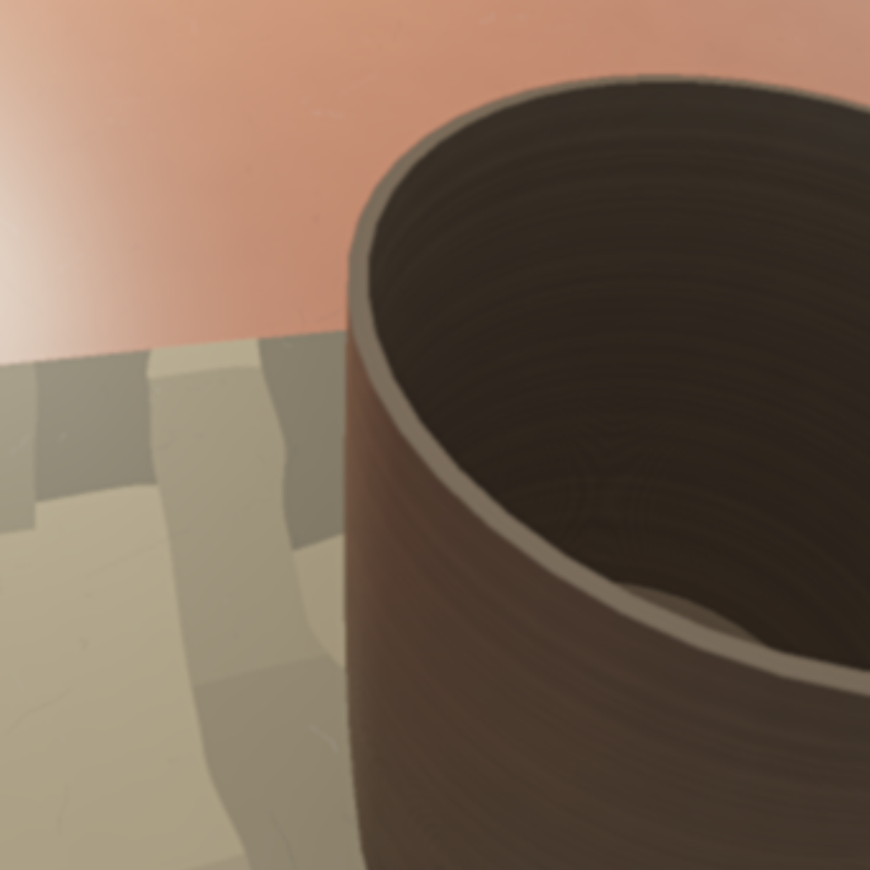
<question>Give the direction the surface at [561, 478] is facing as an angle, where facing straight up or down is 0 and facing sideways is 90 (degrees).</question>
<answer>approx. 88°</answer>
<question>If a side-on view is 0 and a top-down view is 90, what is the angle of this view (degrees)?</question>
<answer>approx. 44°</answer>
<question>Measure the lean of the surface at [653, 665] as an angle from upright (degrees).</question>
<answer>approx. 0°</answer>
